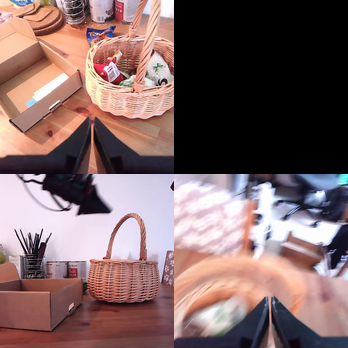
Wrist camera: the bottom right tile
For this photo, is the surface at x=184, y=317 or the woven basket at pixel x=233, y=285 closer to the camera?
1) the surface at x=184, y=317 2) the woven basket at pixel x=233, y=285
1)

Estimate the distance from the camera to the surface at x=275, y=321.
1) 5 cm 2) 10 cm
2)

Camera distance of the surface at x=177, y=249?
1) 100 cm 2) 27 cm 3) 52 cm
3)

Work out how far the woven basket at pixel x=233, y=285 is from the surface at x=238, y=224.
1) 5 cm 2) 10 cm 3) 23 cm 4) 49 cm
3)

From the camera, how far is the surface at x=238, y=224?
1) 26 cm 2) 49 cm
2)

